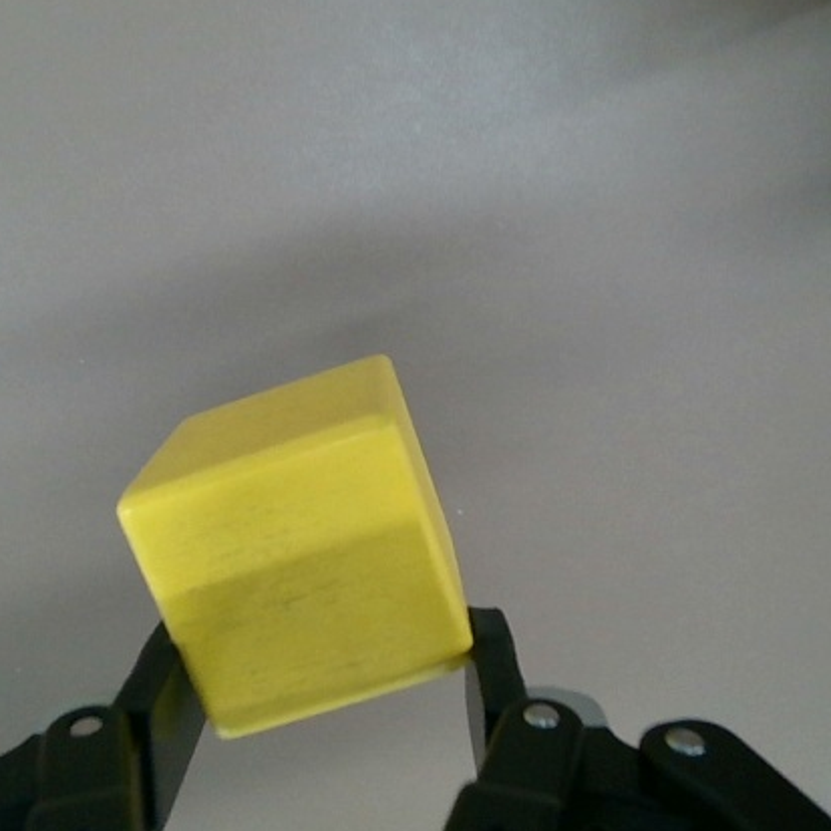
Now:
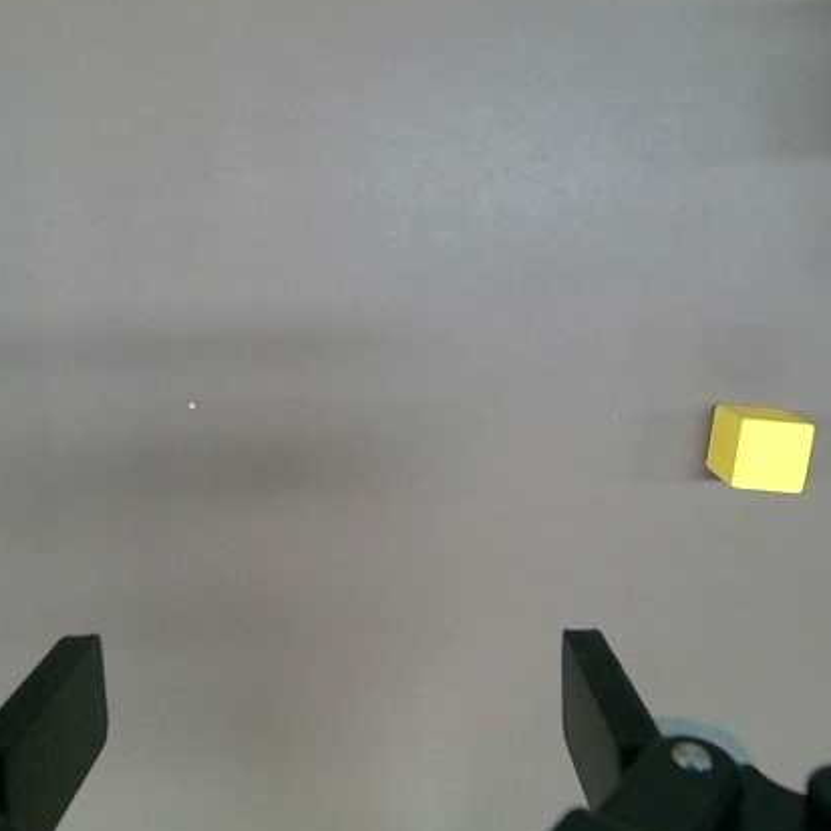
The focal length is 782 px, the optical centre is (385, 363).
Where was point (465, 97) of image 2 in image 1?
[107, 157]
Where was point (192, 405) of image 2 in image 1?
out of view
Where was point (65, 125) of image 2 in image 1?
out of view
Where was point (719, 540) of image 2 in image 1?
[647, 625]
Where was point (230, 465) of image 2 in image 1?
out of view
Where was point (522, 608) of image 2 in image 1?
[419, 769]
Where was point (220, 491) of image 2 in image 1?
[0, 729]
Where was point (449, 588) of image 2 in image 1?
[321, 768]
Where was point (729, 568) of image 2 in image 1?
[671, 655]
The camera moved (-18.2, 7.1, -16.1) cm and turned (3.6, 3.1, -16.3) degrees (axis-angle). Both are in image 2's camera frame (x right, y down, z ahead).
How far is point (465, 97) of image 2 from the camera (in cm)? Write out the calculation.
Same point in image 1: (107, 157)
Lens distortion: small
With the camera's turn undone = (107, 157) rotated by (-3.6, -3.1, 16.3) degrees = (127, 130)
Disparity in x = 127 − 465 = -338 px
Pixels from centre = 127 − 385 = -258 px
Depth = (focal length × move right − pixels from centre × move ahead) ÷ disparity = (782 × (-18.2) − (-258) × (-16.1)) ÷ (-338) = (-14232.4 − 4153.8) ÷ (-338) = -18386.2 ÷ (-338) = 54.4 cm
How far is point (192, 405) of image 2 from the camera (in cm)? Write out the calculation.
Same point in image 1: out of view, so can't triangulate
Estimated depth ≈ 58.1 cm
